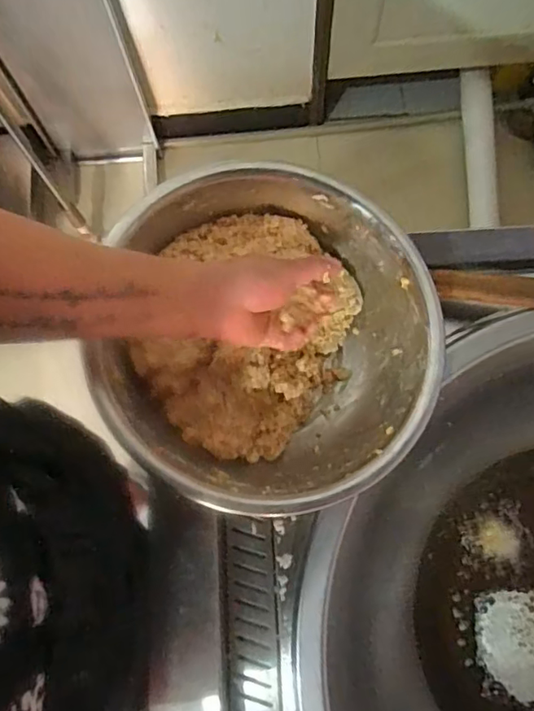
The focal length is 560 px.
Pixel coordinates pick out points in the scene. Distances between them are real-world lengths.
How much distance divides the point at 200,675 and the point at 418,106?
1.473 m

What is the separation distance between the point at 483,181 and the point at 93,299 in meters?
1.439

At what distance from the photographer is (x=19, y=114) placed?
1449 millimetres

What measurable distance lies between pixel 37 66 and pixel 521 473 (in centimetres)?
138.1

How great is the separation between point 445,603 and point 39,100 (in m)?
1.455

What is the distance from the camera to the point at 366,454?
0.585 metres

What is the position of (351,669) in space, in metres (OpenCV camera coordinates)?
(0.106, 0.396, 0.706)

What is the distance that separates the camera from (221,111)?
148.4cm

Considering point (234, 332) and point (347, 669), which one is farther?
point (347, 669)

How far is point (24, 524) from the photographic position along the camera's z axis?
0.318m

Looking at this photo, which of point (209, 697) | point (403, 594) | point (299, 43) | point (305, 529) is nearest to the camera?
point (209, 697)

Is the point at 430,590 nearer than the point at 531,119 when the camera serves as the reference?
Yes

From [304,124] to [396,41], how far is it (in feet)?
1.081

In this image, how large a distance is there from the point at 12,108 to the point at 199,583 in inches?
51.82

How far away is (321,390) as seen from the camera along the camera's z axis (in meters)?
0.693

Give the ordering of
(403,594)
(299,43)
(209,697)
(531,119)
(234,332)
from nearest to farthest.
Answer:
(234,332), (209,697), (403,594), (299,43), (531,119)

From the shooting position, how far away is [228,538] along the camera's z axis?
680 millimetres

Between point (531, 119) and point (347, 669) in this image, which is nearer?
point (347, 669)

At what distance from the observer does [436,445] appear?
0.744 m

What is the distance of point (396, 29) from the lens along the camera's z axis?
1288 millimetres

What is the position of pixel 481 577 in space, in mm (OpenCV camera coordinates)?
(292, 303, 764)

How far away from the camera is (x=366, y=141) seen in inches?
61.35

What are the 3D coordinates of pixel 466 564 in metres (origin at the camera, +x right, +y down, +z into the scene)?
(0.273, 0.286, 0.770)
